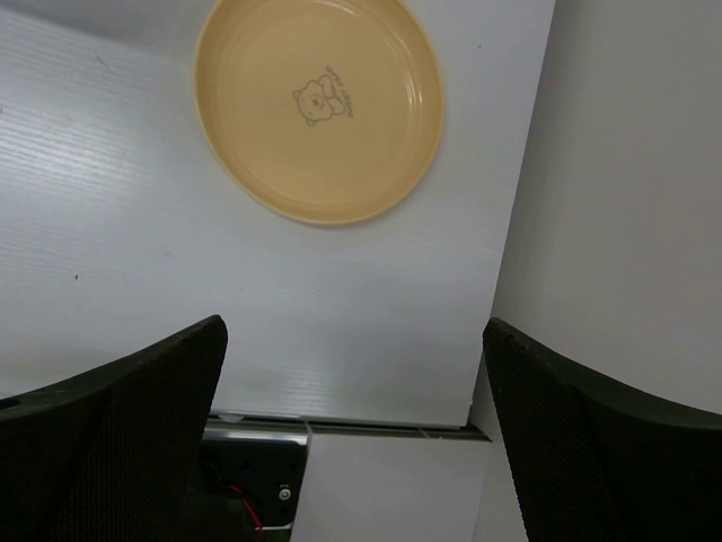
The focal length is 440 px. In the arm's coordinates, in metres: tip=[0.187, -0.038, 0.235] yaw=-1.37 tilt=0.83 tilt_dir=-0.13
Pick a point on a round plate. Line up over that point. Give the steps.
Round plate: at (319, 95)
Where the gripper would land: (274, 264)
Error right in the image ~ 0.038 m
Error up in the image ~ 0.137 m
Image right, in the arm's axes = (cos(yaw), sin(yaw)) = (cos(-1.37), sin(-1.37)) = (0.199, -0.980)
Image up, in the arm's axes = (-sin(yaw), cos(yaw)) = (0.980, 0.199)
Move = error right * image right + error up * image up = 0.038 * (0.199, -0.980) + 0.137 * (0.980, 0.199) = (0.142, -0.010) m
Goal = tip + move = (0.187, -0.038) + (0.142, -0.010) = (0.329, -0.048) m
Distance to move = sqrt(0.142**2 + (-0.010)**2) = 0.142 m
Lined up to begin with (within 0.02 m)? 0.142 >= 0.02, so no
